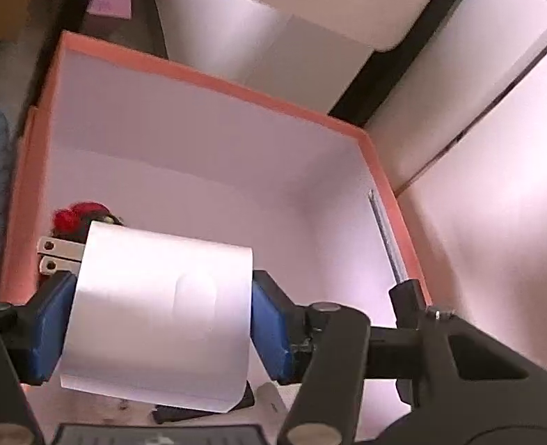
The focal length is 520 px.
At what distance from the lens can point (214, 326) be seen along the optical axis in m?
0.134

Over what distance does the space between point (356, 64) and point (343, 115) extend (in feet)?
0.195

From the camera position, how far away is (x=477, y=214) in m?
0.467

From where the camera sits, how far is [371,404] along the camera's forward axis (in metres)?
0.433

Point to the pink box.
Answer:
(24, 170)

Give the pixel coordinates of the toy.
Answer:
(80, 216)

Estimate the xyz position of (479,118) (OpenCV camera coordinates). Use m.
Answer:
(0.202, -0.093, 0.469)

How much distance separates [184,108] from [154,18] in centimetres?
90.5

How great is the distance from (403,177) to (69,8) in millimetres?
361

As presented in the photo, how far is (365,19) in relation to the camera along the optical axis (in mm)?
458

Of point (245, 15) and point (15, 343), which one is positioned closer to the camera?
point (15, 343)

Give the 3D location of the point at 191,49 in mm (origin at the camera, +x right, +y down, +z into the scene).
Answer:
(-166, -362, 1039)

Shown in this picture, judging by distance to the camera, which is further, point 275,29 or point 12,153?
point 275,29

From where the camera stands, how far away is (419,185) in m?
0.521

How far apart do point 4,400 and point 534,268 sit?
1.457ft

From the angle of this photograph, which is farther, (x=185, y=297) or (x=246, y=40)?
(x=246, y=40)

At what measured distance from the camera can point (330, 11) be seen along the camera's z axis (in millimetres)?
439

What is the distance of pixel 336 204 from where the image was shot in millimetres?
527

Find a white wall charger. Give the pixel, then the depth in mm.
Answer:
(160,316), 130 mm

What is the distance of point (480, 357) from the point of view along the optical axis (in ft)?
0.306
